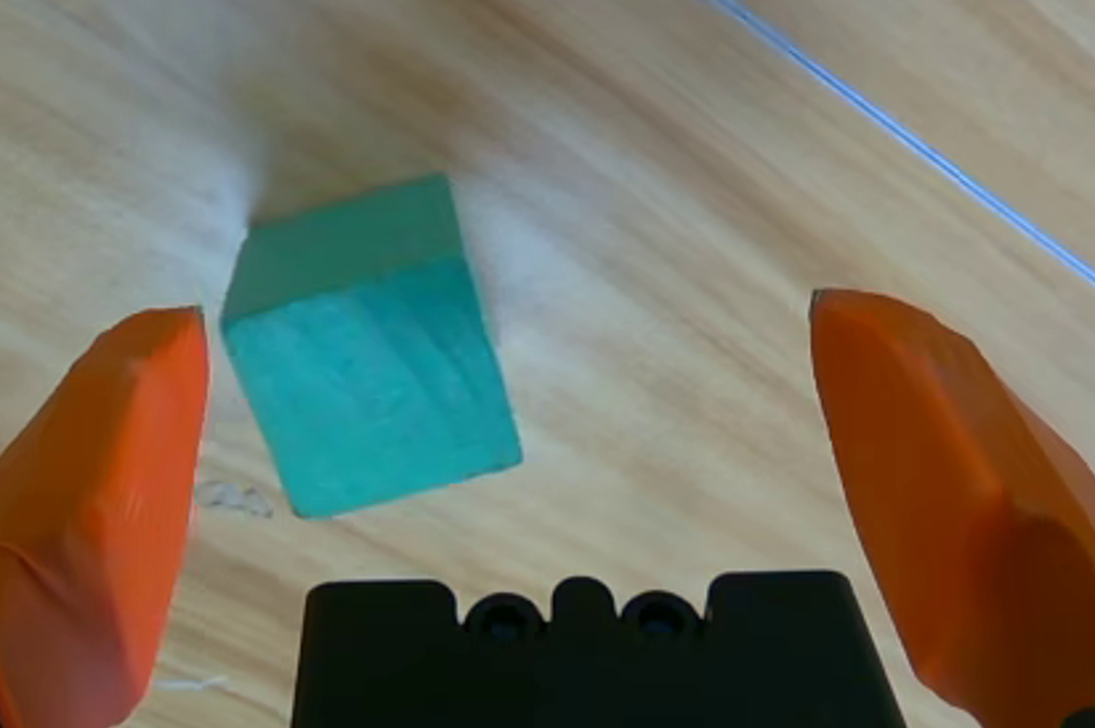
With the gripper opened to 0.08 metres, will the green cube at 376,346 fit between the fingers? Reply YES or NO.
YES

